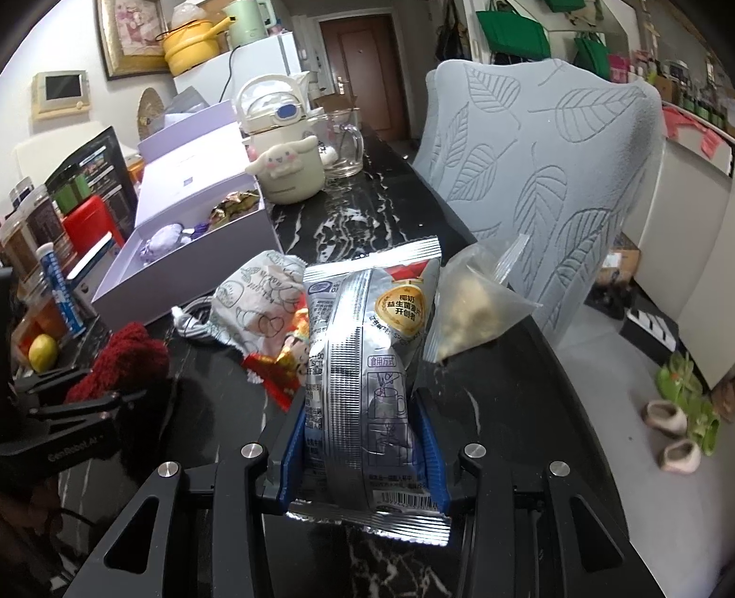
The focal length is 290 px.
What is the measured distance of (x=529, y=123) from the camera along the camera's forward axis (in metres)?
0.304

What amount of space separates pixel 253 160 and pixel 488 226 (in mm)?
341

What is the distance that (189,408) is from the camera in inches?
6.59

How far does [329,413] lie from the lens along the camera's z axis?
87mm

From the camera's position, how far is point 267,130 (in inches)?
12.47

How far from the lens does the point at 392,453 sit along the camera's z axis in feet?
0.262

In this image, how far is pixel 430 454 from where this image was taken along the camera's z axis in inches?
3.06

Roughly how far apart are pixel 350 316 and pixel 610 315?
1.461 meters

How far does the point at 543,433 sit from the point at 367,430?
0.354 feet

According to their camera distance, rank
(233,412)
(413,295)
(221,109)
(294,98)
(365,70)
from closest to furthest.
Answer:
1. (413,295)
2. (233,412)
3. (294,98)
4. (221,109)
5. (365,70)

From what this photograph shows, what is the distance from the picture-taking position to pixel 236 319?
0.533ft

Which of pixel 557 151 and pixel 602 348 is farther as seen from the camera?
pixel 602 348

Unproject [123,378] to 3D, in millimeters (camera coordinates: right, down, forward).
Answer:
(-154, 47, 130)

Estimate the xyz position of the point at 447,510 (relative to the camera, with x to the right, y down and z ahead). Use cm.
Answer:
(2.1, 5.4, 5.8)

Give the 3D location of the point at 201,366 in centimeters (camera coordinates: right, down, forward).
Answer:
(-12.9, 5.1, 19.6)

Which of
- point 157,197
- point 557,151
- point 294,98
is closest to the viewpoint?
point 557,151

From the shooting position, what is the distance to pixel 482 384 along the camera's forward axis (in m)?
0.153

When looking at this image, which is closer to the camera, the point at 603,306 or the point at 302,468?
the point at 302,468

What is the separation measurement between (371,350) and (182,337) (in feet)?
0.711

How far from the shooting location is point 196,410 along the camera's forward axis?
16.6 cm

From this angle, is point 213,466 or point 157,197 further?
point 157,197

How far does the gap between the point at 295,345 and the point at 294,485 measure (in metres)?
0.082

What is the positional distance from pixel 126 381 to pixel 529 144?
48.3 centimetres
